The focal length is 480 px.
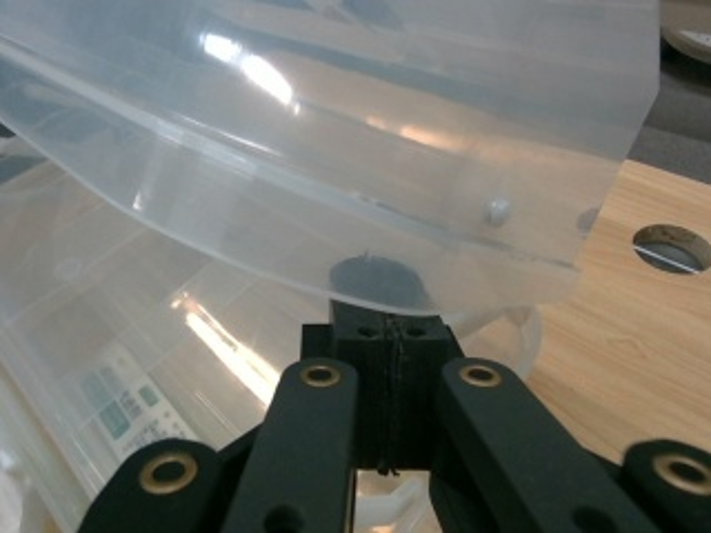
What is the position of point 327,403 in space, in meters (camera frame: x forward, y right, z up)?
(0.068, -0.004, -0.019)

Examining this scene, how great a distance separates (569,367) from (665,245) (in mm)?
134

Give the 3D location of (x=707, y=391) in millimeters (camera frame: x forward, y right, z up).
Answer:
(279, 196, -70)

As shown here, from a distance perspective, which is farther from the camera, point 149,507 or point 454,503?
point 454,503

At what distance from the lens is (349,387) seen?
0.236ft

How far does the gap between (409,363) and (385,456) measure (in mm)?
17

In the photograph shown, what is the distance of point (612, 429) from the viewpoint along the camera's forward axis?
10.58 inches

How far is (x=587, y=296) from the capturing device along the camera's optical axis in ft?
1.085

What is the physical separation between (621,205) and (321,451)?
39.9cm

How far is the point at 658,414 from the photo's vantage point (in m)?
0.273

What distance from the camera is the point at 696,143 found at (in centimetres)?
136.4

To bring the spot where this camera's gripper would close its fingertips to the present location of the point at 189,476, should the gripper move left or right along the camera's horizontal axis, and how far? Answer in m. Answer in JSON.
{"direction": "left", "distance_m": 0.022}

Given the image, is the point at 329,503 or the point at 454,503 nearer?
the point at 329,503

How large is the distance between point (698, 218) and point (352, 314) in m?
0.379

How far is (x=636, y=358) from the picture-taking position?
0.973 feet

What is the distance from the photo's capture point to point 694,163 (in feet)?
4.296

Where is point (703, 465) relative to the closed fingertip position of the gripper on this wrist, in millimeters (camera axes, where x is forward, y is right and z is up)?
(-53, 39, -17)

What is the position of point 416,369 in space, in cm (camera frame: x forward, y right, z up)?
(8.4, 1.0, -1.8)

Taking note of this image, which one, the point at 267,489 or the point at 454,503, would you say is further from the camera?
the point at 454,503

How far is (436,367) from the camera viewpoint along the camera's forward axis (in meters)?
0.085

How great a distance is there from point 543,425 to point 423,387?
0.024m

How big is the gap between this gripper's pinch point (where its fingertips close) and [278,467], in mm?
61

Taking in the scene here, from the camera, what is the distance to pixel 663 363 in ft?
0.963
